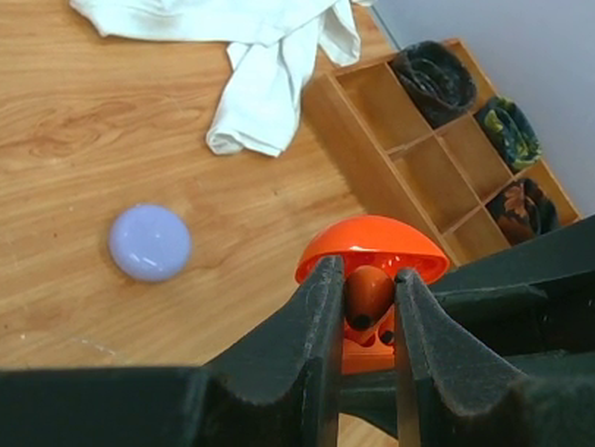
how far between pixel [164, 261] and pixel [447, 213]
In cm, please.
The distance is about 29.3 cm.
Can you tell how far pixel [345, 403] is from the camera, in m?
That's 0.174 m.
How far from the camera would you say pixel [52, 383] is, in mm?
I'd say 36 mm.
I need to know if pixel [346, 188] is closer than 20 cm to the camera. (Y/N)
N
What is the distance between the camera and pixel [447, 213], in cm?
Roughly 54.6 cm from the viewpoint.
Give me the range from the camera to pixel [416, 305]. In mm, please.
It's roughly 110 mm from the lens.
